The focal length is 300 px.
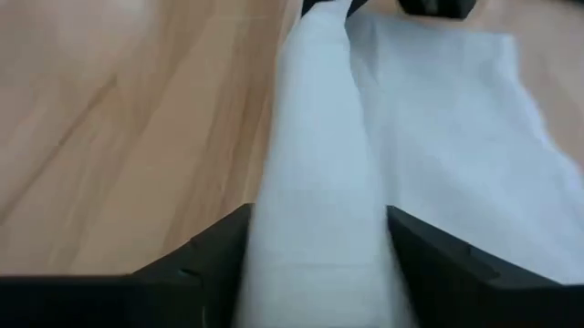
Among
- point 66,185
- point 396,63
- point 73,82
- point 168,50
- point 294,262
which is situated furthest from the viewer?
point 396,63

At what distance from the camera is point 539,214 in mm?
147

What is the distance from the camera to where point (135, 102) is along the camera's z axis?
131mm

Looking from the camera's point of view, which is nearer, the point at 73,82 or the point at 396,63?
the point at 73,82

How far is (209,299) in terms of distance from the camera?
0.204ft

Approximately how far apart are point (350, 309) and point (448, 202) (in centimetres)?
8.6

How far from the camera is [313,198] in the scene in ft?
0.304

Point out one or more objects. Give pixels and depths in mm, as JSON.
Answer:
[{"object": "plain white soft cloth towel", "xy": [314, 182], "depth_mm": 96}, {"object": "light wooden tabletop", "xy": [128, 108], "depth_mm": 128}]

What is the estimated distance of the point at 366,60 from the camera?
185 millimetres

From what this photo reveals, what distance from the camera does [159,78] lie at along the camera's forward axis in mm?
142

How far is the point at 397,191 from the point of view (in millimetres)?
135

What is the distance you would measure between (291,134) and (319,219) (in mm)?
34

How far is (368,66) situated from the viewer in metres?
0.183

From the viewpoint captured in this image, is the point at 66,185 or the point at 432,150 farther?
the point at 432,150

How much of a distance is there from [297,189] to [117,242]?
62mm

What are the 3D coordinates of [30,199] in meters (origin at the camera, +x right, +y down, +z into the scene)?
(-0.088, 0.011, 0.098)

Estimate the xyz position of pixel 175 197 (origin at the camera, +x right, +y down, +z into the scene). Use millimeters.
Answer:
(-44, 12, 110)

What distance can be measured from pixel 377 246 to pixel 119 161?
0.099 metres
